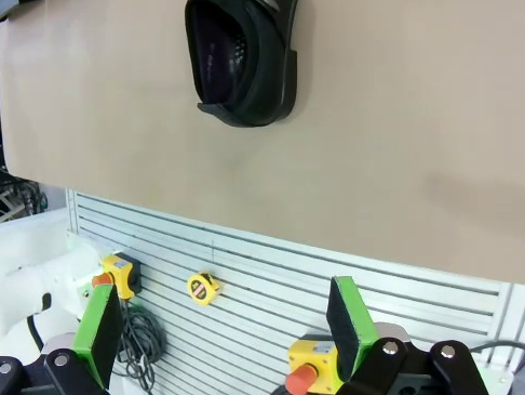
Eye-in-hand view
### What does the yellow tape measure located at (202, 287) measure across, in cm? Tell me briefly.
The yellow tape measure located at (202, 287): about 5.7 centimeters.

